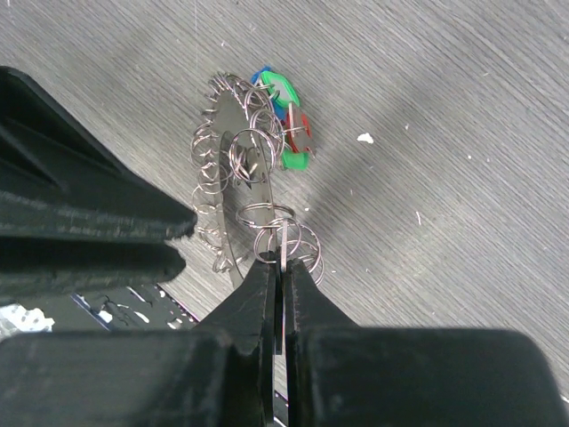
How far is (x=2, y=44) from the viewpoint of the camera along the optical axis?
292 millimetres

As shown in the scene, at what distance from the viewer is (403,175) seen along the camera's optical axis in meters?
0.257

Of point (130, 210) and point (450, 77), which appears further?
point (450, 77)

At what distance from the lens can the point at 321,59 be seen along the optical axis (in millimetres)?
252

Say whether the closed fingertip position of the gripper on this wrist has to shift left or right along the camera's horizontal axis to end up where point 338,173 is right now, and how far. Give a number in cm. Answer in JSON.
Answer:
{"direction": "right", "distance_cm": 3.8}

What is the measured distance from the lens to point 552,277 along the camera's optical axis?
25.1 cm

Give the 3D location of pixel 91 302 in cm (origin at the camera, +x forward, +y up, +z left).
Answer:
(32.2, -7.5, 16.2)

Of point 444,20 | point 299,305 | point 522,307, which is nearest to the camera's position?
point 299,305

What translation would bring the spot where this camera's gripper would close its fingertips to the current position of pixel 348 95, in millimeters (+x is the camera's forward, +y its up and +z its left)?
(105, 98, -43)

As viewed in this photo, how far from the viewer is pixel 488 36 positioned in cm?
23.2

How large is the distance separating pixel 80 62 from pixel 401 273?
0.914 ft

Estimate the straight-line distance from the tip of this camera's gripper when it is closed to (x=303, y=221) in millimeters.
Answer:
128

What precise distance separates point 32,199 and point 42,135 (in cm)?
4.0

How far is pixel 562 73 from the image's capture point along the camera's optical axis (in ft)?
0.749

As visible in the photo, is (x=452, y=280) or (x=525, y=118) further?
(x=452, y=280)

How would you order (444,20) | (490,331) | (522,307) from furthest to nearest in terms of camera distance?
1. (522,307)
2. (444,20)
3. (490,331)

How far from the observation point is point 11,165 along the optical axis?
10.7cm

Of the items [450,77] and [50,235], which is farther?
[450,77]

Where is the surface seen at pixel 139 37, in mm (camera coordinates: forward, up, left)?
(272, 124, 102)

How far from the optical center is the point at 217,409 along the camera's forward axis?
3.6 centimetres

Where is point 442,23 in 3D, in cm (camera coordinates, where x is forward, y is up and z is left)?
(23.6, 11.7, -9.7)

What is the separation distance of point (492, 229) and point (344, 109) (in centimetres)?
12.7

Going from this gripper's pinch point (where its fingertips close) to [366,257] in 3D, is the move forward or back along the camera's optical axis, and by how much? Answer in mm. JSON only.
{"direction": "forward", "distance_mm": 123}

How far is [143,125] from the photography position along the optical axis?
28.4 centimetres

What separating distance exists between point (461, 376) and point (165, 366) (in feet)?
0.081

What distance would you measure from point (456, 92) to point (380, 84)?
47mm

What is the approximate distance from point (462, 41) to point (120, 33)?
23.1cm
